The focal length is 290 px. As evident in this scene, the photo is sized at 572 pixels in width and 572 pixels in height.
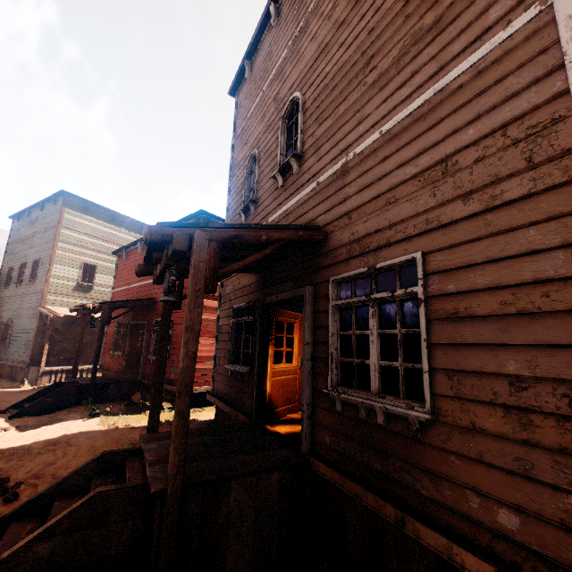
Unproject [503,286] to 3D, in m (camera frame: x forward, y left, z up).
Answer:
(2.14, -1.63, 0.00)

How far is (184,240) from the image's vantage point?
3.21m

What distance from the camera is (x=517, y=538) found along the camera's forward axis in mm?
1883

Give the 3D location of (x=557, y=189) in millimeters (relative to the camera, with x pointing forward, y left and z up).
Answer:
(1954, -1853, 663)

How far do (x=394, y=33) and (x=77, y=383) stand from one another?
13152 millimetres

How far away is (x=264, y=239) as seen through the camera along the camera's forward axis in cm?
367

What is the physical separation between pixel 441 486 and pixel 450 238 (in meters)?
2.09

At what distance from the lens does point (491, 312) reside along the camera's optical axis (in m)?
2.19

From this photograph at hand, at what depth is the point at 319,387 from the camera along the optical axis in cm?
388

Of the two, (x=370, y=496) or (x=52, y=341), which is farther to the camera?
(x=52, y=341)

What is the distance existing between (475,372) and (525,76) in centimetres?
232

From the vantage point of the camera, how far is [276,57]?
7.07m

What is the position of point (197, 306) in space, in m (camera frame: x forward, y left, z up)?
(3.12, 0.96, -0.22)

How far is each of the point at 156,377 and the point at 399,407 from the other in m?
3.87

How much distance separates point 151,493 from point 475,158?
4321 mm

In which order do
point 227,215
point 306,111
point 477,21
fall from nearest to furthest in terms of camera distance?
point 477,21 → point 306,111 → point 227,215

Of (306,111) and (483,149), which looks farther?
(306,111)

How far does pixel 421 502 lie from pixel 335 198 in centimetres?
358

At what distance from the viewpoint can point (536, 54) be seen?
7.08 ft

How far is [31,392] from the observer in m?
12.7

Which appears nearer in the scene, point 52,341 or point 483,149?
point 483,149

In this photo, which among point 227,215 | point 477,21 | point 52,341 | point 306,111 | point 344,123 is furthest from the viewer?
point 52,341

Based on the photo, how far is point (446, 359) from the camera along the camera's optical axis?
2.44 m
